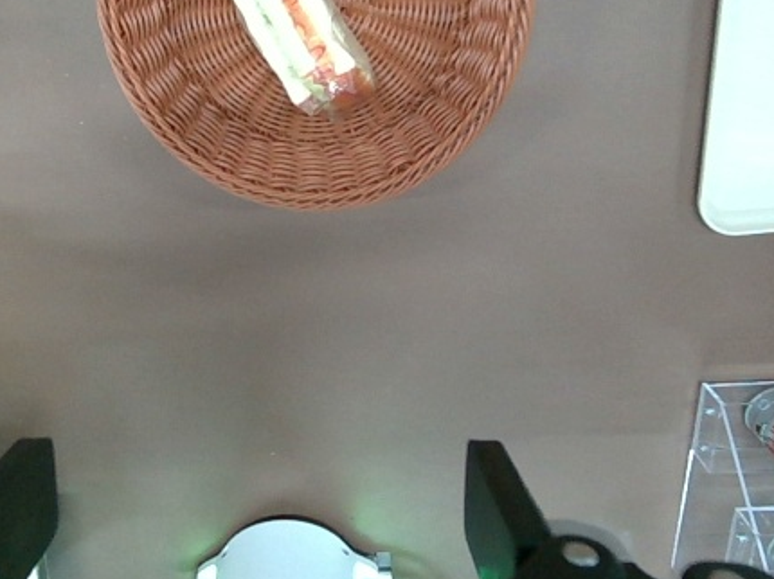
<question>Please estimate how far the round reddish-brown wicker basket at (168,92) lies ahead of the gripper tips along its pointing axis. Report lengths in mm.</question>
<answer>371 mm</answer>
<question>What's the sideways correction so the jaws line up with the round reddish-brown wicker basket at (168,92)? Report lengths in mm.</question>
<answer>Left by 96 mm</answer>
<question>Compute the distance along the gripper's forward axis from the finger tips to the sandwich at (294,11). Report lengths in mm.</question>
<answer>295 mm</answer>
